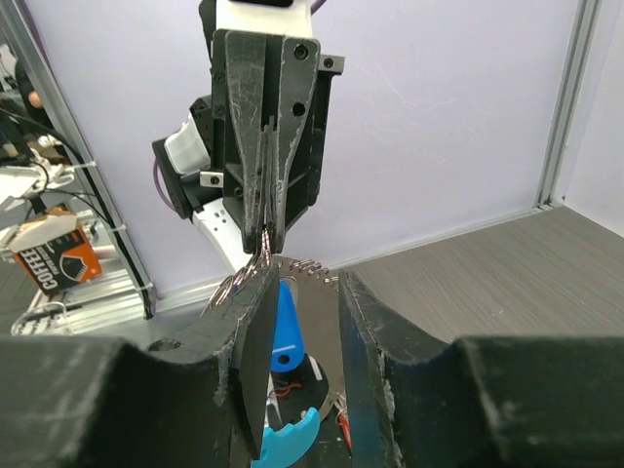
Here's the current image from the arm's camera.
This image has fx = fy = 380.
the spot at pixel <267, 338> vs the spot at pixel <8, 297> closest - the spot at pixel <267, 338>
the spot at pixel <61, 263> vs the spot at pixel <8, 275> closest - the spot at pixel <61, 263>
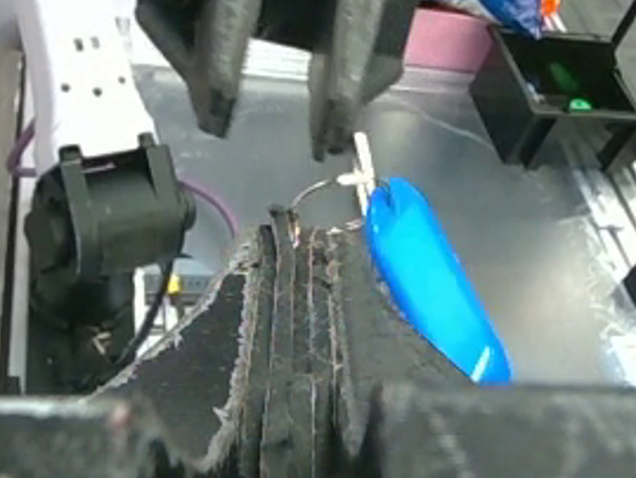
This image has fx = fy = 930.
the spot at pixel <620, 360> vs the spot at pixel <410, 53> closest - the spot at pixel <620, 360>
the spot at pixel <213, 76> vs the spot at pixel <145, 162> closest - the spot at pixel <213, 76>
